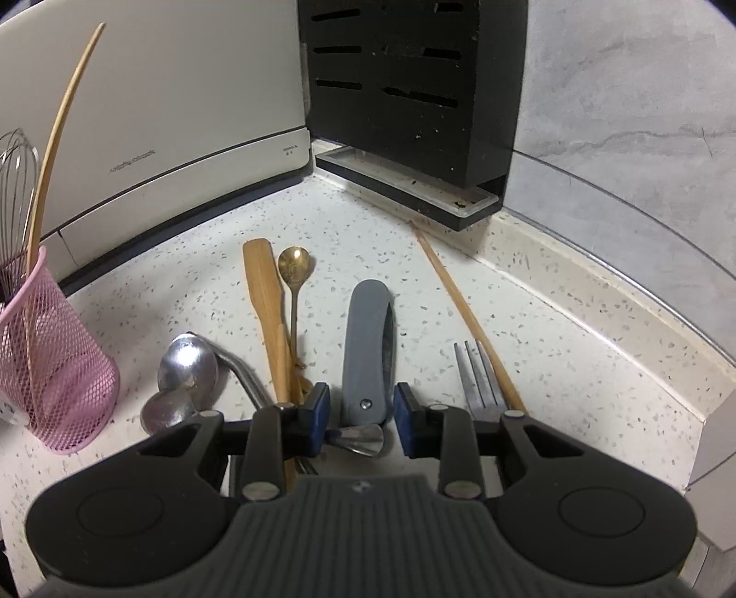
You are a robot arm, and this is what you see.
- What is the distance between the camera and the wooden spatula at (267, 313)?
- It's about 21.6 centimetres away.
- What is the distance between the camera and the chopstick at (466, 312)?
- It's about 21.3 centimetres away.
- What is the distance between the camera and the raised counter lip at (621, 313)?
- It's about 17.5 centimetres away.
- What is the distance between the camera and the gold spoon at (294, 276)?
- It's about 24.0 centimetres away.
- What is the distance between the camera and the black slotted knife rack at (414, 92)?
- It's about 17.8 centimetres away.
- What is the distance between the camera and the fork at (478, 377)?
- It's about 17.9 centimetres away.
